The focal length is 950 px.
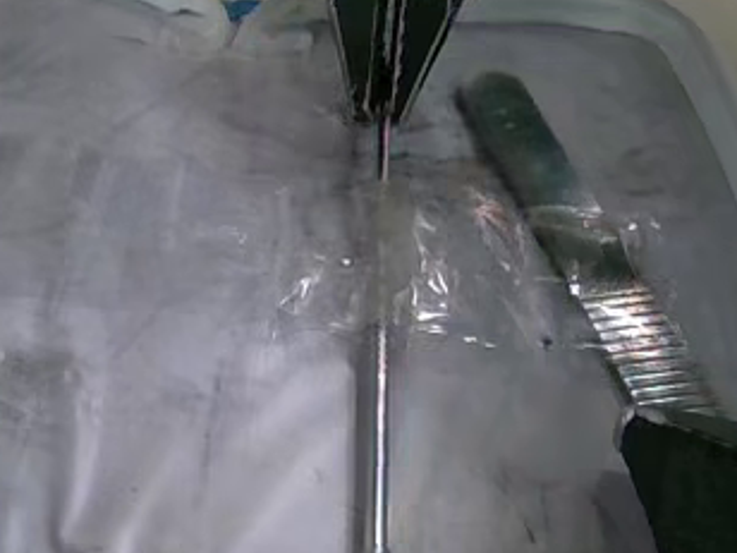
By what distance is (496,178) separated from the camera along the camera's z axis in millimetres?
145

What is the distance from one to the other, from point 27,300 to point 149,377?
0.019 metres

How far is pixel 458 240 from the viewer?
0.134m

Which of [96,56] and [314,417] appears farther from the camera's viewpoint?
[96,56]

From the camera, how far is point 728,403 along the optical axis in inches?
4.66

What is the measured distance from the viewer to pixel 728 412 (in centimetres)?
11.7

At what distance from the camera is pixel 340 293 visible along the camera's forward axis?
4.81 inches

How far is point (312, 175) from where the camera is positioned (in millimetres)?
140

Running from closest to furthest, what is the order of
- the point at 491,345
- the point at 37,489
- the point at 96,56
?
the point at 37,489 → the point at 491,345 → the point at 96,56

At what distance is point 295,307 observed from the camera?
11.9 centimetres

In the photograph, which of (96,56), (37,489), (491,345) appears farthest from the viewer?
(96,56)

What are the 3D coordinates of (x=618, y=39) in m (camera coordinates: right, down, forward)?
(0.045, -0.043, 0.187)

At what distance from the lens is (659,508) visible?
98 mm

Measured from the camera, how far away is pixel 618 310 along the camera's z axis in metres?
0.128

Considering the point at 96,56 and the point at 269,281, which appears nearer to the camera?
the point at 269,281

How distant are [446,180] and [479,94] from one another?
0.026 metres

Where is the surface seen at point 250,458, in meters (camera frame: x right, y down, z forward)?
(-0.013, 0.020, 0.101)

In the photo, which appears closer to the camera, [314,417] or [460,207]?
[314,417]

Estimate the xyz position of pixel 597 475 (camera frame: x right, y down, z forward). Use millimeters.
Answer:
(25, 22, 107)

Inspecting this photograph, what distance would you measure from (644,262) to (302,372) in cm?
5.3

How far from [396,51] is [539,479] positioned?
2.89 inches

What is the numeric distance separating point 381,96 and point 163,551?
86 mm

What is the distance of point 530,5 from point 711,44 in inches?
1.37
